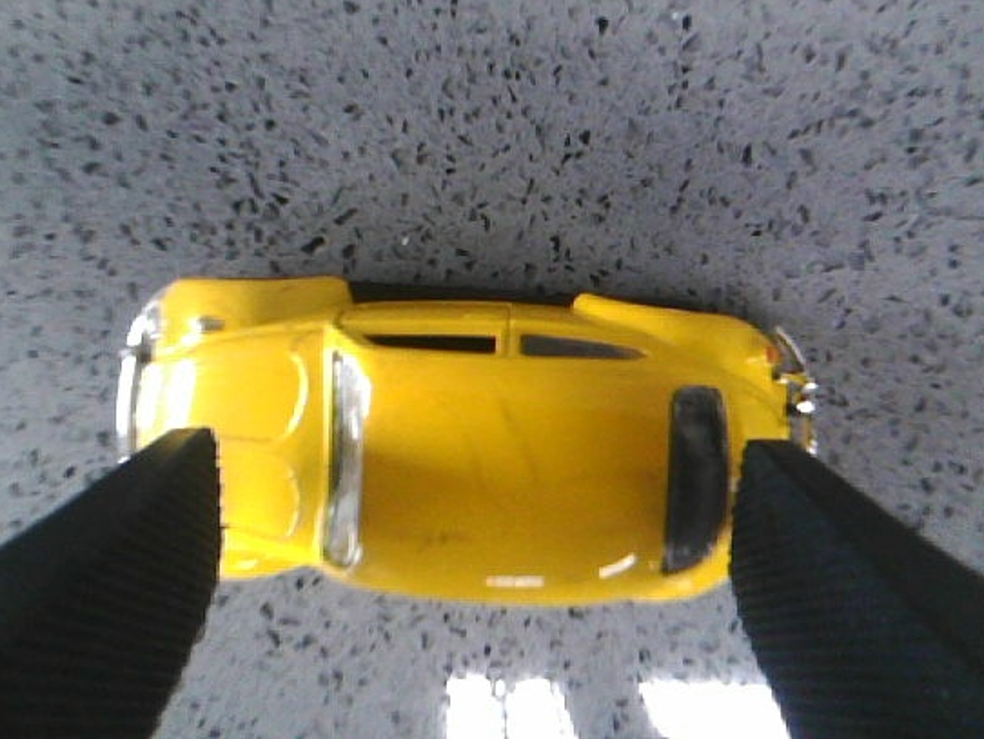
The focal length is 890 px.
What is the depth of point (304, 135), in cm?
15.6
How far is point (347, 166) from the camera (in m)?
0.156
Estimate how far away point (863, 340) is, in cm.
15.7
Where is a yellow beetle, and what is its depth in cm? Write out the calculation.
Position in the image: (460, 449)
Edges: (453, 597), (473, 302)
Apparent size = sqrt((473 - 453)**2 + (597 - 302)**2) = 296 px
Physical size ~ 4.3 cm
Depth = focal length * physical size / apparent size = 890 * 4.3 / 296 = 12.9 cm
